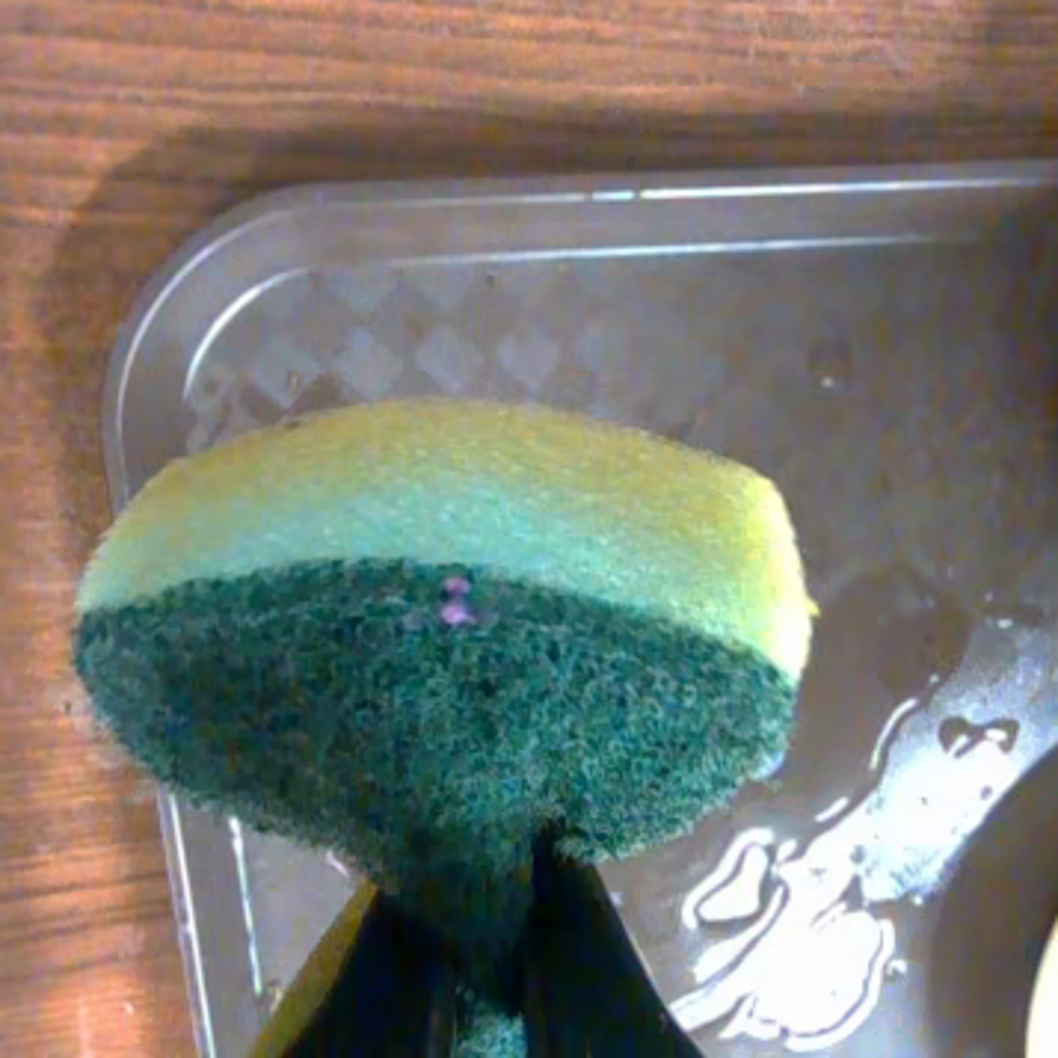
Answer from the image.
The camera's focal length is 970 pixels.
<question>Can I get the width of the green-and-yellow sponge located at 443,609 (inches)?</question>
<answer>around 2.0 in</answer>
